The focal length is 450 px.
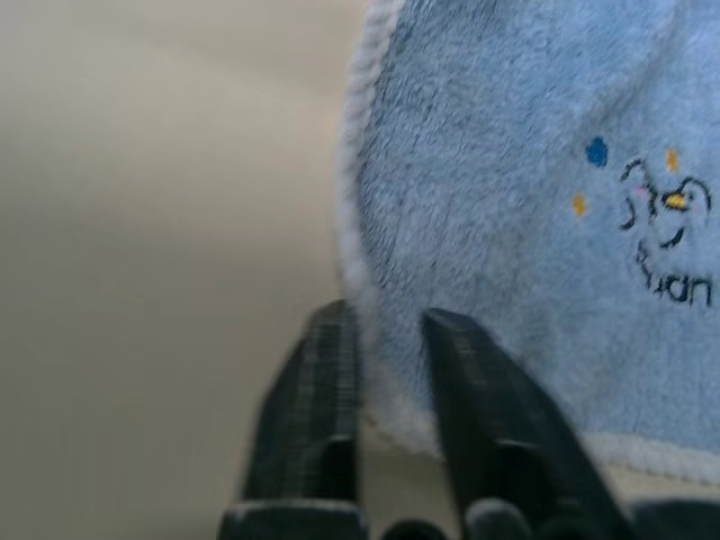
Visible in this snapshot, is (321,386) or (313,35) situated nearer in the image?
(321,386)

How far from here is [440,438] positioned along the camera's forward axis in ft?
0.27

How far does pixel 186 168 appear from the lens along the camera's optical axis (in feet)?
0.33

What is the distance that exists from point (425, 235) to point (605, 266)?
5.4cm

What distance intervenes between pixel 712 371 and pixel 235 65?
0.15 meters

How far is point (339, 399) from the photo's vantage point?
0.07m

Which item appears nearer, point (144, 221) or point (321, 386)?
point (321, 386)

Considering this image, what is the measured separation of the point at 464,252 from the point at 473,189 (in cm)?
1.6

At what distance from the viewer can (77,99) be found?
0.10 metres

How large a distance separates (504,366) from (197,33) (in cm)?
10.3

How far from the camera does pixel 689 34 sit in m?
0.14

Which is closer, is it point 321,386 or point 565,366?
point 321,386

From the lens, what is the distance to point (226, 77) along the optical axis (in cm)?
10.7

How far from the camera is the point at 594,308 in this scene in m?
0.12

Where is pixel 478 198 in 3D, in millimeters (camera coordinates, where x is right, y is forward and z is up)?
(31, 112, 18)

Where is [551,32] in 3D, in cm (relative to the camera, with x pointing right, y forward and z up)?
(5.3, 11.9, 6.4)

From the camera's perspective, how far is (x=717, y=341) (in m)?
0.12

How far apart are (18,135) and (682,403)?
0.579ft

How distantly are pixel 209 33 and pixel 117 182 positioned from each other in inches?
1.74

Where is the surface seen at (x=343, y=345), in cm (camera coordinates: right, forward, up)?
(-0.2, 7.8, -1.3)

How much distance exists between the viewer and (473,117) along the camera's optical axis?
4.42 inches
